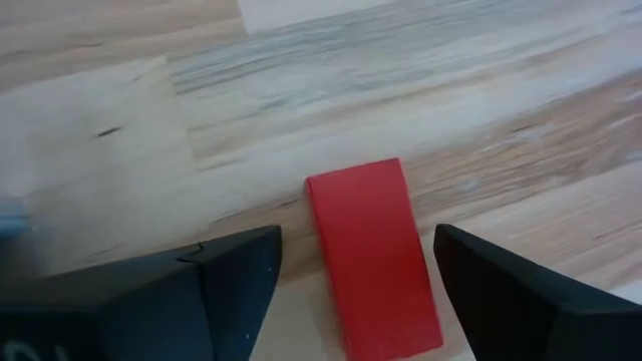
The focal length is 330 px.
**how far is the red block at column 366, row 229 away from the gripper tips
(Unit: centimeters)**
1.0 centimeters

